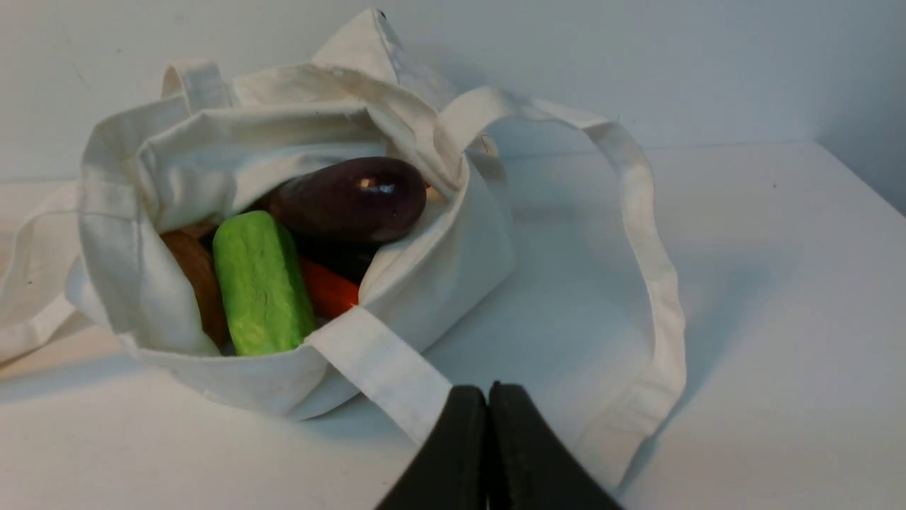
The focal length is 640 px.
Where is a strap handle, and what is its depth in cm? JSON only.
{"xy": [193, 78], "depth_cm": 37.9}
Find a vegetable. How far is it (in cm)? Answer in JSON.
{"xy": [256, 259], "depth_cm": 34.4}
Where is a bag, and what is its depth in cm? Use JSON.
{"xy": [190, 154], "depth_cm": 38.1}
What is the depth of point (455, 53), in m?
0.52
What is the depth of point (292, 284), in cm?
33.7
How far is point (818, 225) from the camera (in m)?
0.45
